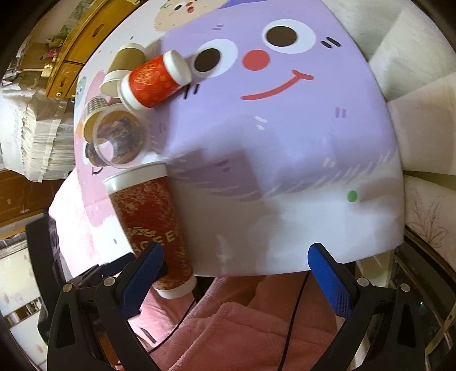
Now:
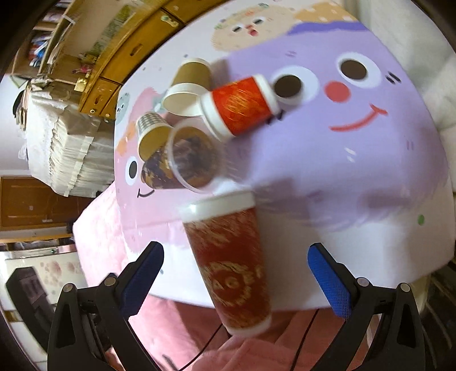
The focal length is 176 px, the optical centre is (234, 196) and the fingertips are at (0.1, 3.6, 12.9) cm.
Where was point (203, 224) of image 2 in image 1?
[117, 195]
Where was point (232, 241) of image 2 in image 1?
[139, 209]
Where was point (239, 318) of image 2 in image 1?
[161, 281]
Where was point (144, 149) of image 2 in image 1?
[87, 132]
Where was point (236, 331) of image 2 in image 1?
[165, 293]
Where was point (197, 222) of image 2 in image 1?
[114, 194]
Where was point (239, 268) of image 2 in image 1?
[149, 232]
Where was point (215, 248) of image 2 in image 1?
[128, 216]
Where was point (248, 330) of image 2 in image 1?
[173, 292]
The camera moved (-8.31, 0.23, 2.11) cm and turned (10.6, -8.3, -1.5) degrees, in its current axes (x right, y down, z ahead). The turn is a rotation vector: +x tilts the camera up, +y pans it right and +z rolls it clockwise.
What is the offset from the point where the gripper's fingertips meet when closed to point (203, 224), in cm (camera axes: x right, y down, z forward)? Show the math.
In image 1: (117, 195)
Lens distortion: too large to triangulate
Estimated depth ~ 17.2 cm
Right of the camera = (x - centre x) * depth / focal length = (203 - 234) * 17.2 / 176 = -3.0 cm
Down from the camera = (y - centre y) * depth / focal length = (224 - 196) * 17.2 / 176 = 2.7 cm
Offset = (right, down, depth) - fingertips = (-3.0, 2.7, 17.2) - (0.1, 3.6, 12.9) = (-3.1, -0.9, 4.3) cm
Between the fingers? no
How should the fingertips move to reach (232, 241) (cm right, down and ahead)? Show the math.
In image 1: (139, 209)
Lens distortion: too large to triangulate
Estimated depth ~ 17.3 cm
Right of the camera = (x - centre x) * depth / focal length = (232 - 234) * 17.3 / 176 = -0.2 cm
Down from the camera = (y - centre y) * depth / focal length = (241 - 196) * 17.3 / 176 = 4.4 cm
Offset = (right, down, depth) - fingertips = (-0.2, 4.4, 17.3) - (0.1, 3.6, 12.9) = (-0.3, 0.8, 4.4) cm
Between the fingers? no
